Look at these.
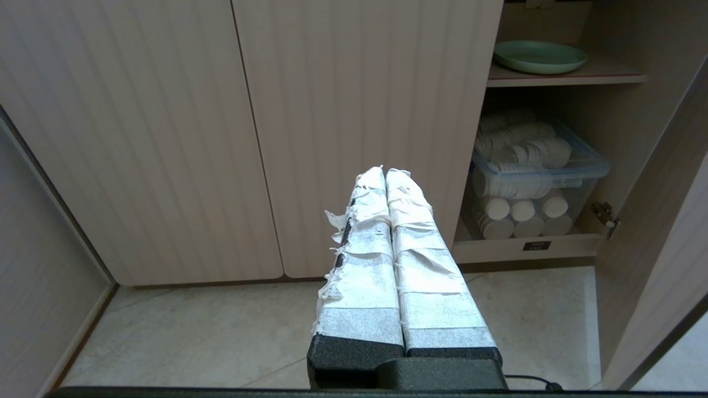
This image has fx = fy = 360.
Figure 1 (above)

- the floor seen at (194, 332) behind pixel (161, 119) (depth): 224 millimetres.
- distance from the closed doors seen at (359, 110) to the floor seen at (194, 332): 658 millimetres.
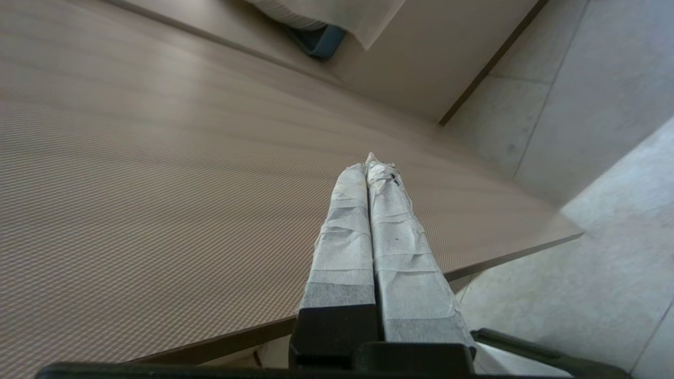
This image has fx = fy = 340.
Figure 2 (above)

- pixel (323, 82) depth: 589 millimetres.
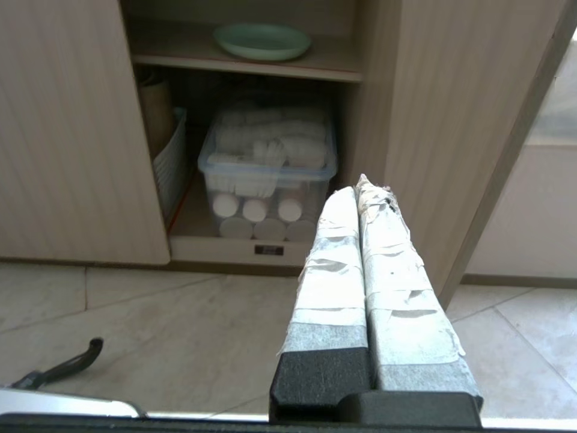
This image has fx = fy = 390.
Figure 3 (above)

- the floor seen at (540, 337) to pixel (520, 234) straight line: 258 millimetres.
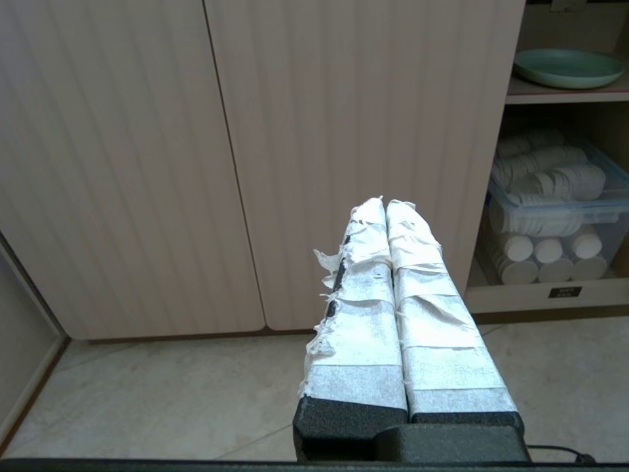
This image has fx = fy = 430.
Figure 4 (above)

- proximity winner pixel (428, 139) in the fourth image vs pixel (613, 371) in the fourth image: Pixel (428, 139) in the fourth image.
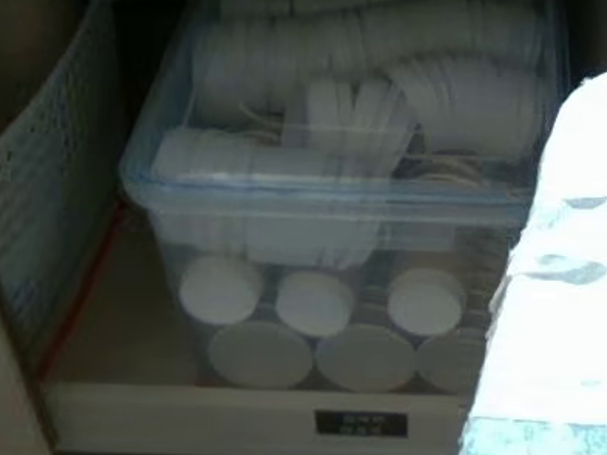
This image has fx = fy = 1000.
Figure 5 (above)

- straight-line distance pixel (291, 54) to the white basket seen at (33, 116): 197 millimetres.
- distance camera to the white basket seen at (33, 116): 821 millimetres.
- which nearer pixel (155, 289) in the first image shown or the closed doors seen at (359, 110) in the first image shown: The closed doors seen at (359, 110) in the first image shown.
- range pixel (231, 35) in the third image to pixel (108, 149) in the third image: 366 millimetres.
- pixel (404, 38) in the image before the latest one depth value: 577 millimetres.
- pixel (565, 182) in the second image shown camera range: 745 millimetres.
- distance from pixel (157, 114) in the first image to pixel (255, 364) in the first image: 555 millimetres.
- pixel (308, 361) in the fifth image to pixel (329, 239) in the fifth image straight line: 151 millimetres.
